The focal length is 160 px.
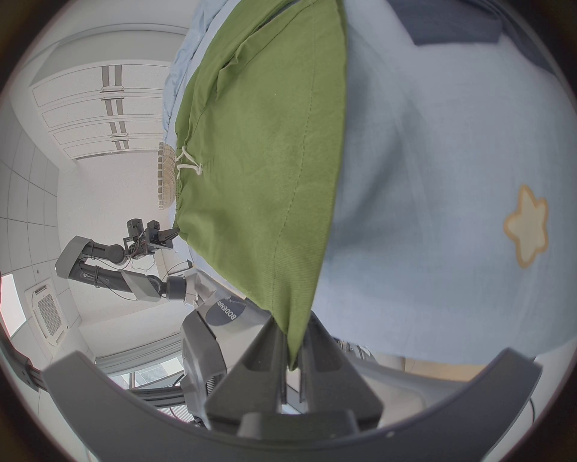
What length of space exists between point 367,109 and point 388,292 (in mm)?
111

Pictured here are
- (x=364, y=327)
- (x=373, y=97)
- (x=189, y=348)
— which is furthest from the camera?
(x=189, y=348)

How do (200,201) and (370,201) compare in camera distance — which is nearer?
(370,201)

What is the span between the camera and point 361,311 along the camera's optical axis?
0.094 meters

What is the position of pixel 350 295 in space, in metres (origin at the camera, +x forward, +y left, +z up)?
(0.102, -0.044, -0.046)

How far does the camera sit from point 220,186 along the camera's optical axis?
0.655 feet

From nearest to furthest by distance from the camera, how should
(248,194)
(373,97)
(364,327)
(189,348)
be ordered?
(373,97), (364,327), (248,194), (189,348)

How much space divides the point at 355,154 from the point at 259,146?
0.306ft

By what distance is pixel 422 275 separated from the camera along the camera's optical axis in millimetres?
67

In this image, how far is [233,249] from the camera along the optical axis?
162mm

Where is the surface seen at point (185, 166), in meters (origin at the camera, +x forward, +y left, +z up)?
(0.292, 0.228, 0.145)

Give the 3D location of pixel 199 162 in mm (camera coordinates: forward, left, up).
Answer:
(250, 164, 127)

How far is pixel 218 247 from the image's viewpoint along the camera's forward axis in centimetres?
17.4

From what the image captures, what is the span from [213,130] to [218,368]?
350 mm

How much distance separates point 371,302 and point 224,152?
0.231 metres

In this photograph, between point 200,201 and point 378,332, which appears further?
point 200,201

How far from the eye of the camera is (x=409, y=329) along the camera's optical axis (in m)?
0.073

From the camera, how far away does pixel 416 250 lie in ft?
0.227

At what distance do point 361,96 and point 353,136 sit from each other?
0.027 metres

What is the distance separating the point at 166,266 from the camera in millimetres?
2804

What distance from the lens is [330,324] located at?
0.117 meters

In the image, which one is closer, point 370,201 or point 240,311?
point 370,201
